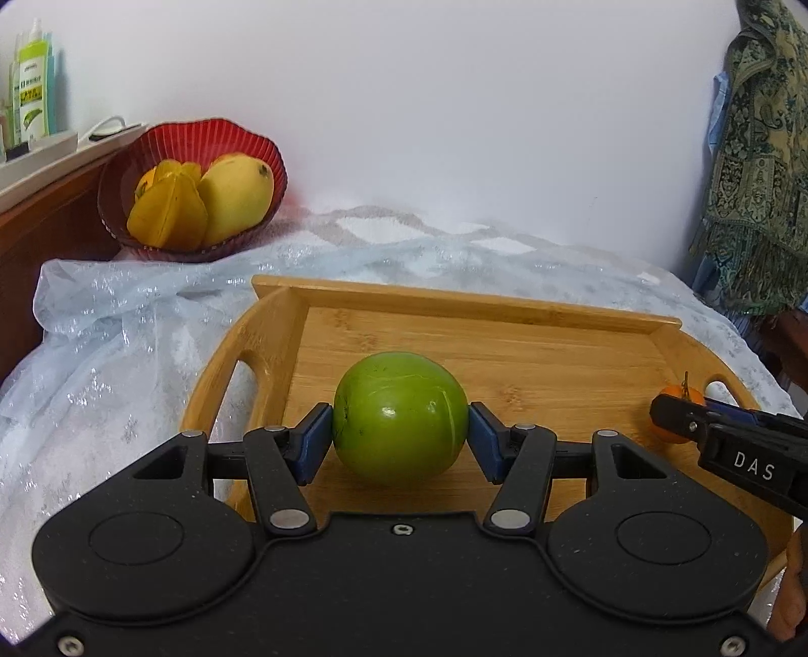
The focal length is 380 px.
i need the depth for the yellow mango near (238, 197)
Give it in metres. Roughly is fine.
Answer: approximately 0.31 m
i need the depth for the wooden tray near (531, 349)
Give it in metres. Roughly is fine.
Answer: approximately 0.26 m
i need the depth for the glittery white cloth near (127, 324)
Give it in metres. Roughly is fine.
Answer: approximately 0.23 m
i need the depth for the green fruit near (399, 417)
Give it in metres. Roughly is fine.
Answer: approximately 0.12 m
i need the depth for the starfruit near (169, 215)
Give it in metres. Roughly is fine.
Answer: approximately 0.27 m
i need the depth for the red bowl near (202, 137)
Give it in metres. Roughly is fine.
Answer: approximately 0.38 m
